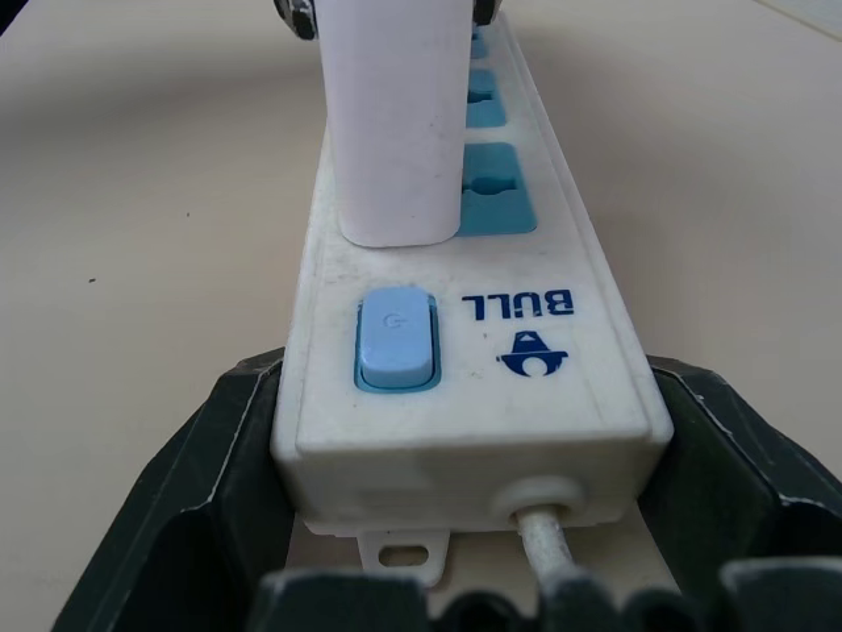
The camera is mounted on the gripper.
The segment joining the blue switch and the white power strip has a length of 1 cm.
Judging by eye, the white power strip is 8 cm from the camera.
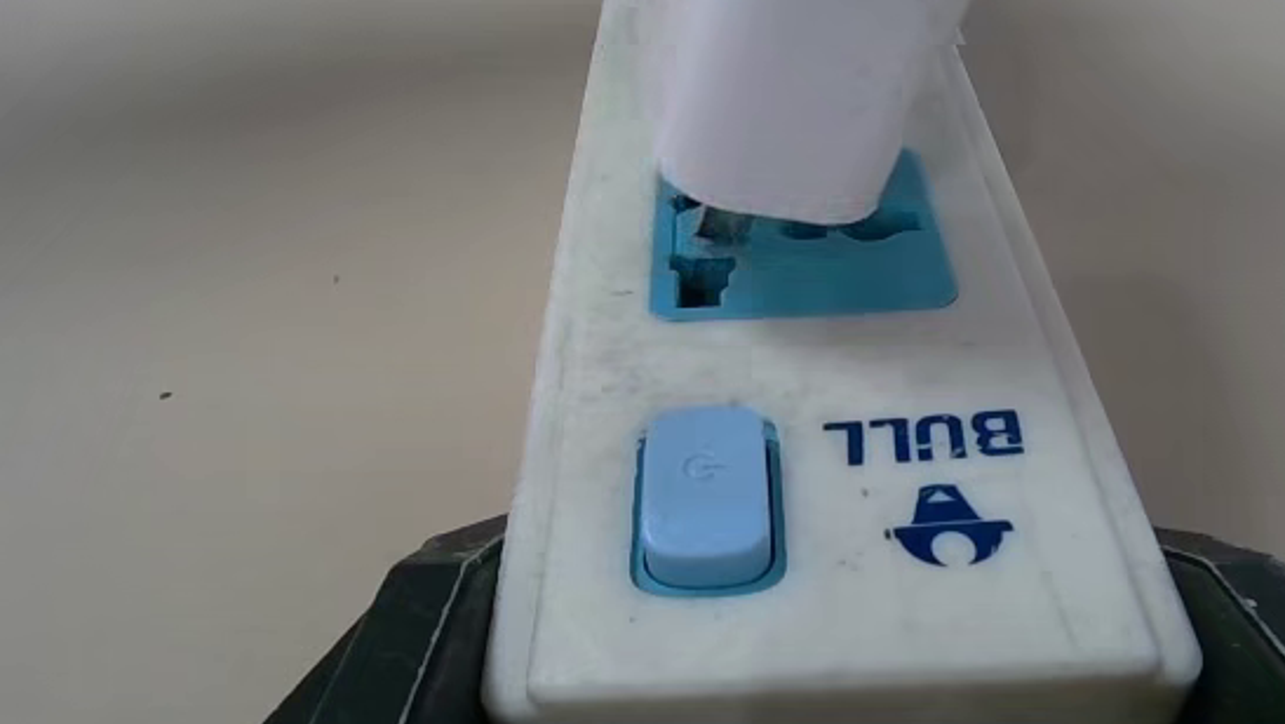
The segment joining the pale blue rocker switch and the blue BULL logo has a length of 2 cm.
Judging by eye, the blue BULL logo is 8 cm from the camera.
